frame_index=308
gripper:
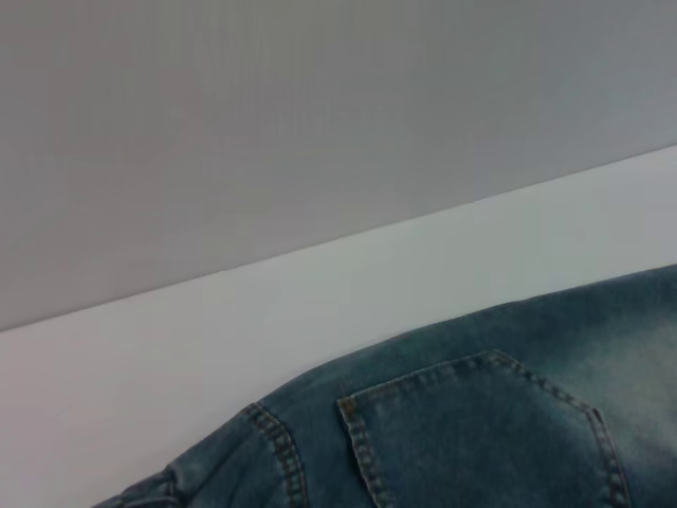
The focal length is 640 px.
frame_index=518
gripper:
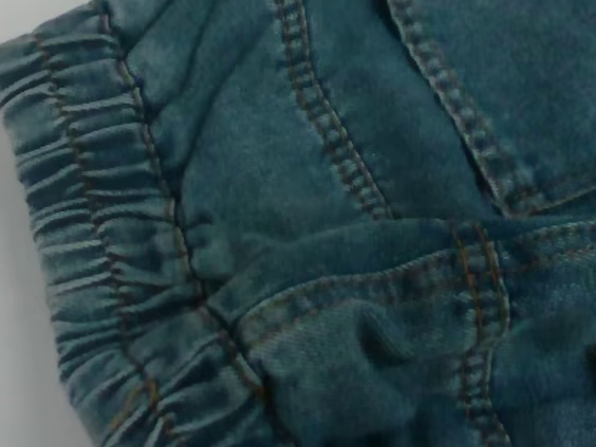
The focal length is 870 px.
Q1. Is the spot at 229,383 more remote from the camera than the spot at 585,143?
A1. No

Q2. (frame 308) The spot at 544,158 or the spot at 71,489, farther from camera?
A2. spot at 544,158

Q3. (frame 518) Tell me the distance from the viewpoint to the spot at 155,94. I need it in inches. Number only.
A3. 10.3

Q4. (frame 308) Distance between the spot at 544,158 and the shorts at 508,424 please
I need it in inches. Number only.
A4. 9.8

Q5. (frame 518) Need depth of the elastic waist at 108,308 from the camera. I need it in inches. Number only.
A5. 9.8

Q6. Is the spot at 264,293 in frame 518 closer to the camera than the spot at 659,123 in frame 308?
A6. Yes

